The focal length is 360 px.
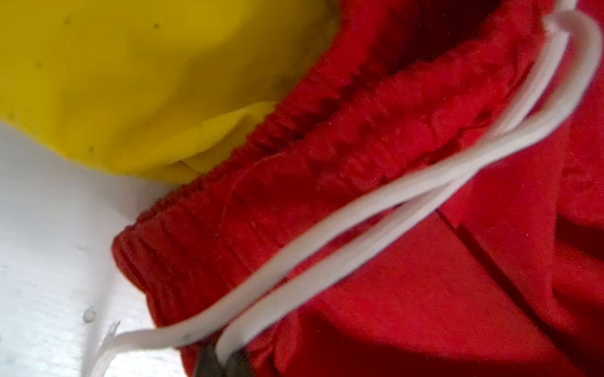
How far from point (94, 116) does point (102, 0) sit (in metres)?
0.027

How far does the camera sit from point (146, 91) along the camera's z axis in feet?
0.296

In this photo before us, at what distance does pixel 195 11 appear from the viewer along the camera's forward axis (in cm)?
9.0

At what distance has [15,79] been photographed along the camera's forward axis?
74 mm

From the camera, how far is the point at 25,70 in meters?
0.074

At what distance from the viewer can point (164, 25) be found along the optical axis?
0.287ft

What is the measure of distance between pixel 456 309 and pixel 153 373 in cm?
11.3

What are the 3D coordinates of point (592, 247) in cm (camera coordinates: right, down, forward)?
(11.4, 2.1, 18.3)

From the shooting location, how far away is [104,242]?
11.4cm

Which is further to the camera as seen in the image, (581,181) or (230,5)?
(581,181)

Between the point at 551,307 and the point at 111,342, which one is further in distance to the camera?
the point at 551,307

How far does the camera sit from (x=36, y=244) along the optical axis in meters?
0.103

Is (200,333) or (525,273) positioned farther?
(525,273)

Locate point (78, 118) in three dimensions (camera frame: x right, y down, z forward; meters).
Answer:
(-0.057, -0.016, 0.083)

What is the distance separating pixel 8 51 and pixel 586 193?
0.680 ft

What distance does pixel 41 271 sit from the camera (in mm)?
106
